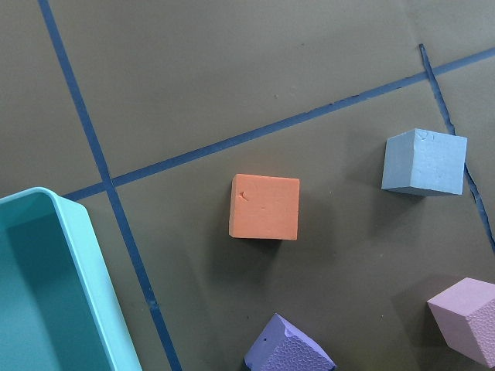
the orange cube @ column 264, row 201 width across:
65 millimetres
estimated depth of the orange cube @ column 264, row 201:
344 millimetres
